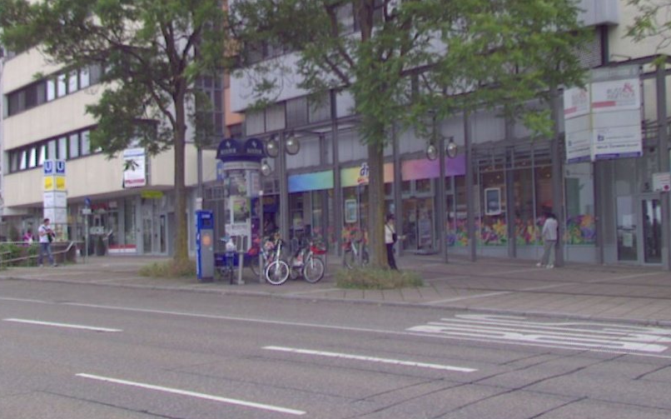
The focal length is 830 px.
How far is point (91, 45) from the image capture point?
2556cm

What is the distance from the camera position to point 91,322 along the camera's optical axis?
1422cm

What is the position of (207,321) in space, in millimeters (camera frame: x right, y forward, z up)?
(-2270, 14581, -1931)

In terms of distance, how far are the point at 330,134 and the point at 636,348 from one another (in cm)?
2621

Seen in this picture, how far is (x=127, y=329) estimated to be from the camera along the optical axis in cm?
1313

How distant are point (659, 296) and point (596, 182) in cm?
1056

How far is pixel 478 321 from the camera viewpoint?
14584mm

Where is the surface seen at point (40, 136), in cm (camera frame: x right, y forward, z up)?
(-1848, 5069, 448)

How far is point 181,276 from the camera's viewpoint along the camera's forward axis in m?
23.6

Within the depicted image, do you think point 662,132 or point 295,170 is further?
point 295,170

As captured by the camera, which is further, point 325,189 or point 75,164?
point 75,164

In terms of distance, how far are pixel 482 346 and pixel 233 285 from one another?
1044 centimetres

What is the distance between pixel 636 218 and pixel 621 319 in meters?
13.3

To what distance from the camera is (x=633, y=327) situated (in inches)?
538

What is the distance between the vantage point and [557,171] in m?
31.8

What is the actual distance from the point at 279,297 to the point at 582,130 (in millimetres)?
11154

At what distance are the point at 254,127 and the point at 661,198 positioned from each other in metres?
21.5

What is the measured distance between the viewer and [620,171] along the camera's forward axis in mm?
27162

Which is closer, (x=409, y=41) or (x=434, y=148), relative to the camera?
(x=409, y=41)

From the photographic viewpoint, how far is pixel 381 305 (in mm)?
16980

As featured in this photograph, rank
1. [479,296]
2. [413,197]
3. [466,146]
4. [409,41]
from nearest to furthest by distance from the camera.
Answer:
[479,296] → [409,41] → [466,146] → [413,197]

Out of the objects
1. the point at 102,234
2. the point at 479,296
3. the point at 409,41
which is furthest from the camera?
the point at 102,234

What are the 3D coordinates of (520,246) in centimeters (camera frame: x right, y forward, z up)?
(647, 2987, -124)
